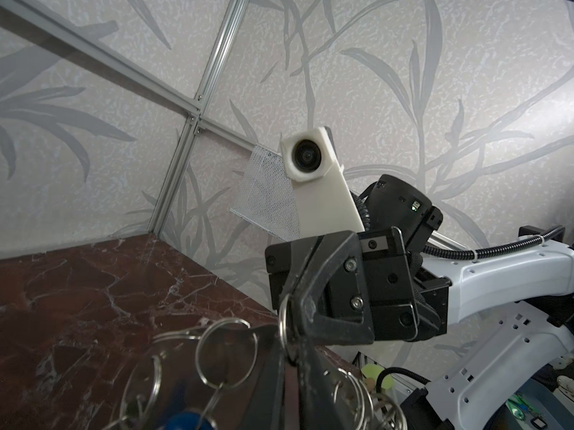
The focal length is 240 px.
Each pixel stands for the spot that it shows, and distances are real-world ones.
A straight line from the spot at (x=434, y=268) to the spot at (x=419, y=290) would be 6 cm long.
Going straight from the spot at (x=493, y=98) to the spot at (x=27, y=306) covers 101 cm.
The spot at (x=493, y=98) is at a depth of 58 cm.
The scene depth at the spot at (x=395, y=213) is 23 cm.
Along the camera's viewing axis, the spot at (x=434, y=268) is 29 cm out.
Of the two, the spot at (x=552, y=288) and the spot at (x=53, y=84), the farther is the spot at (x=53, y=84).
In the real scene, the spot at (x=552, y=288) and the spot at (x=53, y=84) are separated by 80 cm, point to point.
